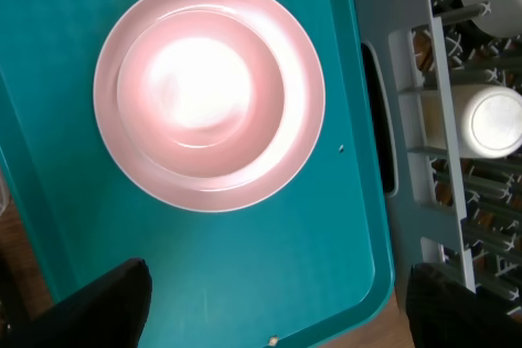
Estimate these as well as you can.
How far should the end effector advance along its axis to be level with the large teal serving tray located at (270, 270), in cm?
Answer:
19.2
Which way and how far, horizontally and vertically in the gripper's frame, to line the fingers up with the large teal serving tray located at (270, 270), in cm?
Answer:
0.9 to the left, then 18.7 down
